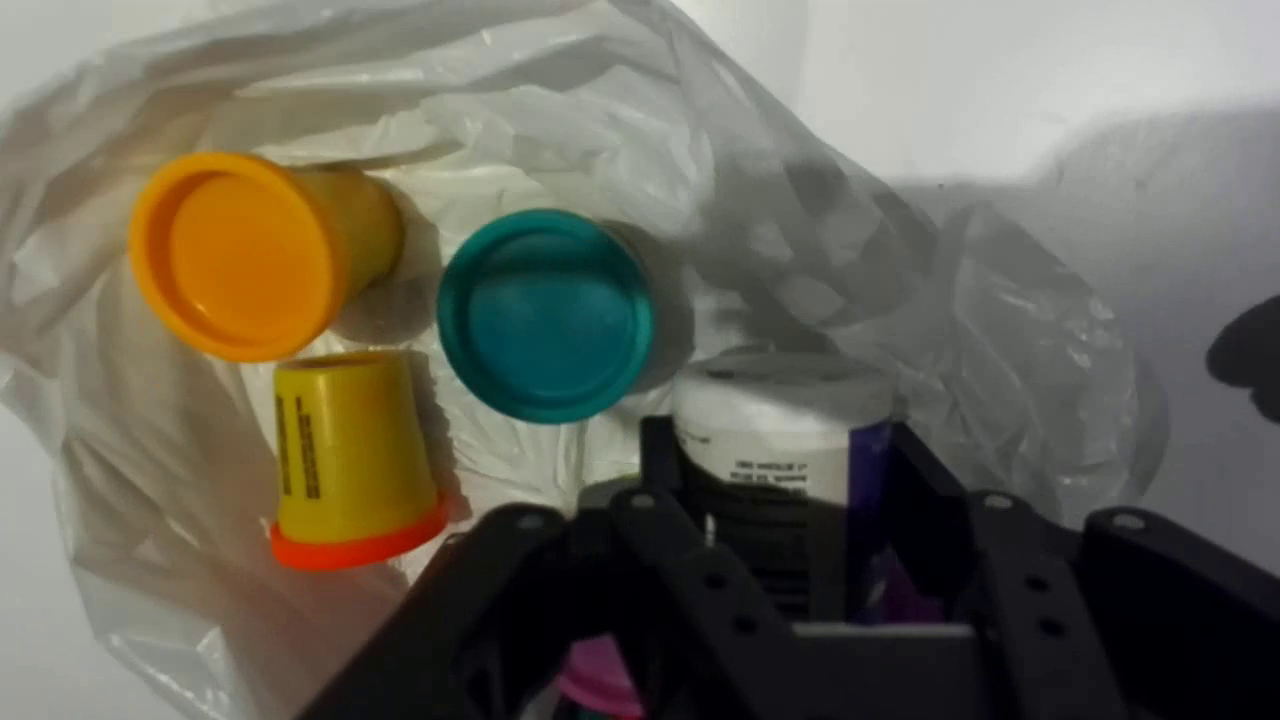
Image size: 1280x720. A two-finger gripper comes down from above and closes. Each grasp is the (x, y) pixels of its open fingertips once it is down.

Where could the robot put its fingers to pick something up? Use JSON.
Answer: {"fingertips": [[459, 202], [669, 379]]}

